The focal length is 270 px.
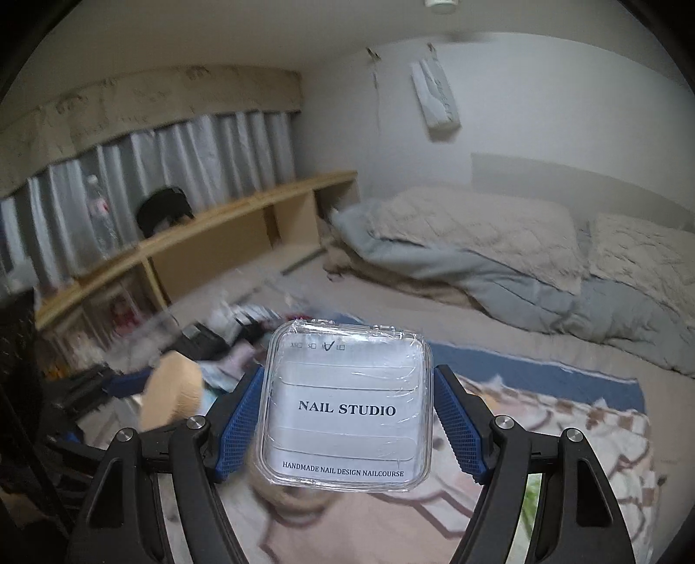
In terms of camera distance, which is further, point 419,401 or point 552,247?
point 552,247

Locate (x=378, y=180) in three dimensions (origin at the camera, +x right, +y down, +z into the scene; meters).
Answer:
(0.137, -0.561, 1.185)

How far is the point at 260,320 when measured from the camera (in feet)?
1.56

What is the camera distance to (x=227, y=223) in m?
0.99

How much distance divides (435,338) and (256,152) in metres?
1.09

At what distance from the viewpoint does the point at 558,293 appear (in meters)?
0.54

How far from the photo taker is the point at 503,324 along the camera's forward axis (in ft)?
2.06

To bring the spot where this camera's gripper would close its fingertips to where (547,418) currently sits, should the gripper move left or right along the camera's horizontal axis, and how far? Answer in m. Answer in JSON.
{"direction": "right", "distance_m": 0.347}

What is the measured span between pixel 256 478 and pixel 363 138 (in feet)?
4.29

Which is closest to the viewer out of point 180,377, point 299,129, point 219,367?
point 180,377

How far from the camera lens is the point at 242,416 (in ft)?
0.27

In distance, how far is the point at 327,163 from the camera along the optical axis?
4.208ft

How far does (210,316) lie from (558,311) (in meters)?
0.81

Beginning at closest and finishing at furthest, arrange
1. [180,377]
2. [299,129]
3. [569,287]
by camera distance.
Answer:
[180,377], [569,287], [299,129]

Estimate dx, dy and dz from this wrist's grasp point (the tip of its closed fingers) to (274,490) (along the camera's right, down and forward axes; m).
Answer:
(-0.097, 0.208, 0.140)

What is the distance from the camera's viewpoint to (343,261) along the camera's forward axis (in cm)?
90.4

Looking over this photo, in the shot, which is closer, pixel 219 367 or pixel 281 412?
pixel 281 412

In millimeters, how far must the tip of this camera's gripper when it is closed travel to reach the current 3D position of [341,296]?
709

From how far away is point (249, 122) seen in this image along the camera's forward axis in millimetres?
966

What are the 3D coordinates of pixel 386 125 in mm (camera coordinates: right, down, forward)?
(165, -778, 1017)

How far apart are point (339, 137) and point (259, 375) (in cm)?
135.3

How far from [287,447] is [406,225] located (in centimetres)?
77.5

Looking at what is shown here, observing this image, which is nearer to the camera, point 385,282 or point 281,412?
point 281,412

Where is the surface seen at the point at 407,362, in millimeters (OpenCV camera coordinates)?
(24, 27, 110)

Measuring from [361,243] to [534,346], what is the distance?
1.910ft

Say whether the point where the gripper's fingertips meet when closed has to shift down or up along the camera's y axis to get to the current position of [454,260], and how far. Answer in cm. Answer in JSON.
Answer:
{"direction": "up", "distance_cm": 14.2}

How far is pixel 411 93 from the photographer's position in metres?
0.88
